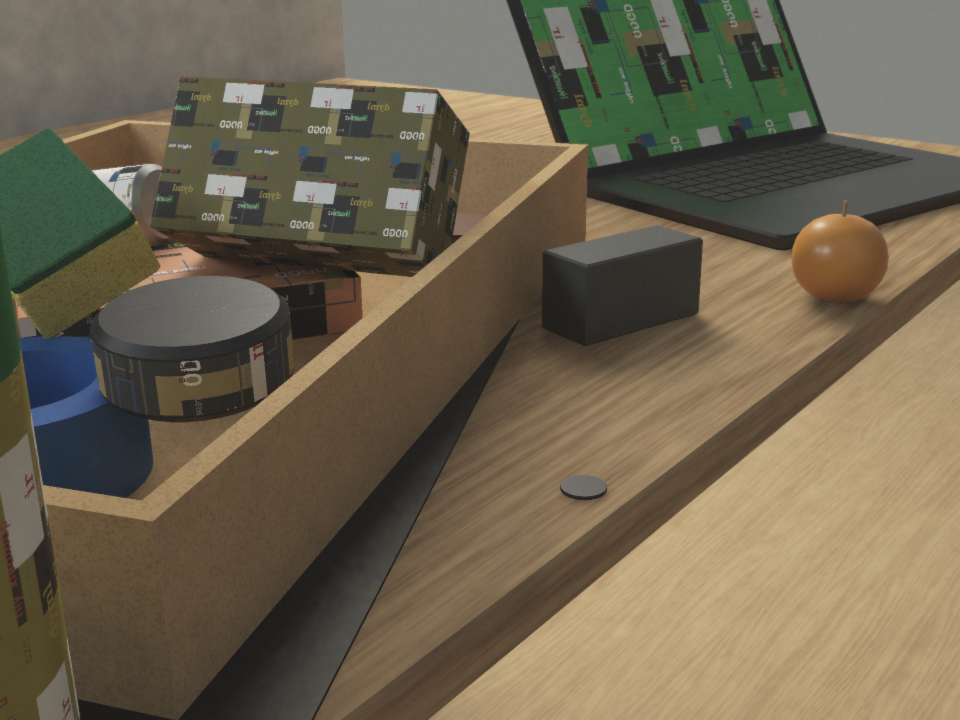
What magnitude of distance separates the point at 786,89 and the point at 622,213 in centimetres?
34.9

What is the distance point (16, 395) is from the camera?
0.288m

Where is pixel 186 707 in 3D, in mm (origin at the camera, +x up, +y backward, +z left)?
(-117, -404, 99)

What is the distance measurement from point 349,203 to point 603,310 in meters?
0.166

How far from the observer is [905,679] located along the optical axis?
1916 millimetres

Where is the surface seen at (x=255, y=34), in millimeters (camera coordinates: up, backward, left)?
(435, -1606, 300)

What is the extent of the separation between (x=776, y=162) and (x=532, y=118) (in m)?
0.380

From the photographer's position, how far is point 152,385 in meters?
0.491

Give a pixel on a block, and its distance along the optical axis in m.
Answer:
[620,283], 0.724 m

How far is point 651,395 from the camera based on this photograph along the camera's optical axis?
65.3cm

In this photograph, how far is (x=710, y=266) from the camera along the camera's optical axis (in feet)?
2.860

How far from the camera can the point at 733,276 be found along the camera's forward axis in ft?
2.785

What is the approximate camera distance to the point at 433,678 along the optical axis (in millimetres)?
438

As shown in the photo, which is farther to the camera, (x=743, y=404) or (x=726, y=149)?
(x=726, y=149)

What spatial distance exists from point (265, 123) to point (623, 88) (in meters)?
0.520

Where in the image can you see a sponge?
(65, 235)

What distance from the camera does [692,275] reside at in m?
0.760

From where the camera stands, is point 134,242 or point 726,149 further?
point 726,149

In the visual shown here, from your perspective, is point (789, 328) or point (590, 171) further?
point (590, 171)
